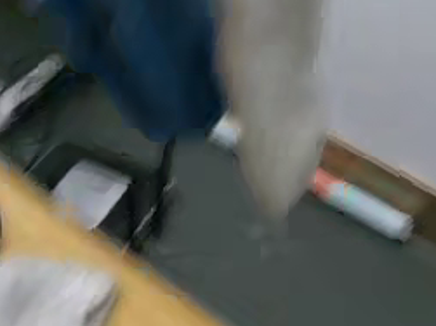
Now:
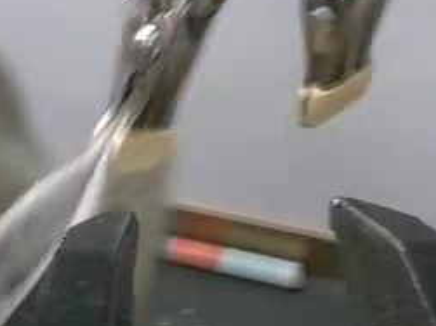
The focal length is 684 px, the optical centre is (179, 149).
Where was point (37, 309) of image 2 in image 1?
on the gripper
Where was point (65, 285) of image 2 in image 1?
on the gripper
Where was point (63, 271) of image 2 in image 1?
on the gripper
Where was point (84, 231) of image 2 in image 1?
on the gripper
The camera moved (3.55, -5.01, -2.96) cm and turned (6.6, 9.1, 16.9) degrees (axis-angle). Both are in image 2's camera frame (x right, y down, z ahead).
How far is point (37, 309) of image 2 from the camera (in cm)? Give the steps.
Match in image 1: it moves with the camera, so can't triangulate
Depth ≈ 7.2 cm
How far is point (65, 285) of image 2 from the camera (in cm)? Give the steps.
Match in image 1: it moves with the camera, so can't triangulate
Depth ≈ 7.5 cm
